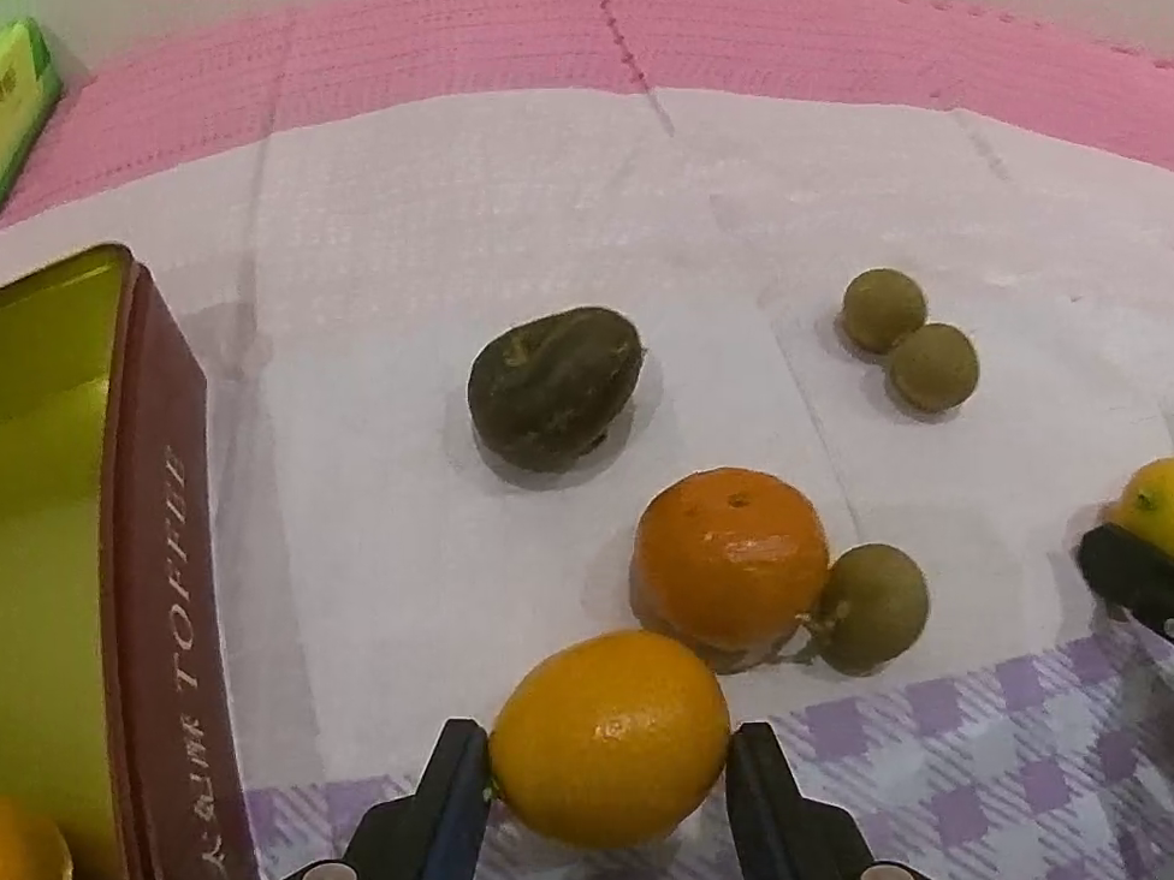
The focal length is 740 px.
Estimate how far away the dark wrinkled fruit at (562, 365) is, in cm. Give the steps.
Real span ~ 4.1 cm
Edge pixels: (498, 456), (603, 308)
Span in the image = sqrt((603 - 498)**2 + (456 - 308)**2) = 181 px
Distance from the camera = focal length * real span / span in the image = 740 * 4.1 / 181 = 16.8 cm
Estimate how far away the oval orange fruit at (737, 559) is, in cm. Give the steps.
Real span ~ 3.9 cm
Edge pixels: (637, 527), (822, 588)
Span in the image = sqrt((822 - 637)**2 + (588 - 527)**2) = 195 px
Distance from the camera = focal length * real span / span in the image = 740 * 3.9 / 195 = 14.8 cm
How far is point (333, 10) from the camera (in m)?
0.297
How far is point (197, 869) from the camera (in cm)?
10.7
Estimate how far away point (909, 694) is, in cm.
15.6
